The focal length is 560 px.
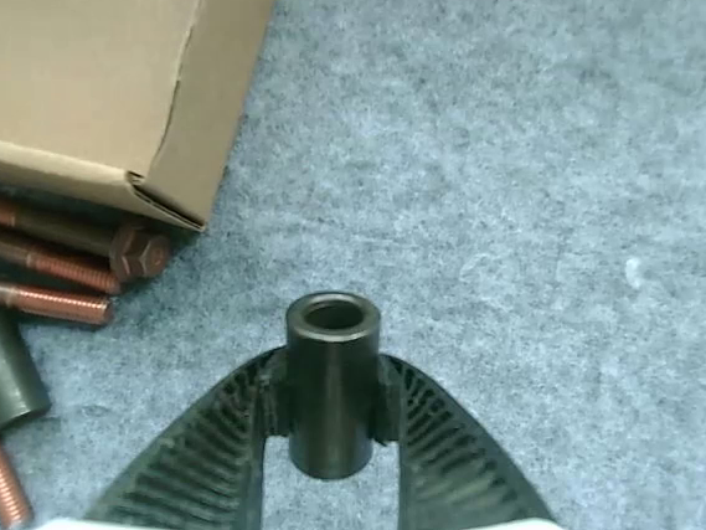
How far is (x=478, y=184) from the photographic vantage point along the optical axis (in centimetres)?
17.6

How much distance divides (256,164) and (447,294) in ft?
0.244

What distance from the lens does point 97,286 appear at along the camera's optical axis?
17.4 cm

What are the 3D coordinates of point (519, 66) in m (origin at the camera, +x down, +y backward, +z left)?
(-0.064, -0.179, -0.053)

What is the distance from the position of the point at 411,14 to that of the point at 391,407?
13.3cm

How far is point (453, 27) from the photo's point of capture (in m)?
0.182

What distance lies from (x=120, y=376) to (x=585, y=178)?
158mm

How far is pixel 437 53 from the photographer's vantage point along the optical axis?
0.182 meters

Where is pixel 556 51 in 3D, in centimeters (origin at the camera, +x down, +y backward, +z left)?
(-6.9, -17.9, -6.5)

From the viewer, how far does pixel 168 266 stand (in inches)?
7.10

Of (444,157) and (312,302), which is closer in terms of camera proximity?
(312,302)

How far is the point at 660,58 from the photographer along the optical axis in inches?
6.93

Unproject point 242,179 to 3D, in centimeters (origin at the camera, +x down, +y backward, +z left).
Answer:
(-2.8, -18.2, 3.6)

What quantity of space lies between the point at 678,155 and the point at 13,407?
0.213 metres

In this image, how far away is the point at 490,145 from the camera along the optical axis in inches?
6.96

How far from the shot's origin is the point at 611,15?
17.9 cm

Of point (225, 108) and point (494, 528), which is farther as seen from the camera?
point (225, 108)

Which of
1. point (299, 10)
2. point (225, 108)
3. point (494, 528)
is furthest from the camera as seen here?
point (299, 10)

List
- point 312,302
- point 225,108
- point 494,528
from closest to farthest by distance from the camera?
point 494,528, point 312,302, point 225,108

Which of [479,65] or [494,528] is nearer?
[494,528]

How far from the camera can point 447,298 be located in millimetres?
172

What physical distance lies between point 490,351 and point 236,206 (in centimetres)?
9.2

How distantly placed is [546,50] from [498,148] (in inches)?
1.42
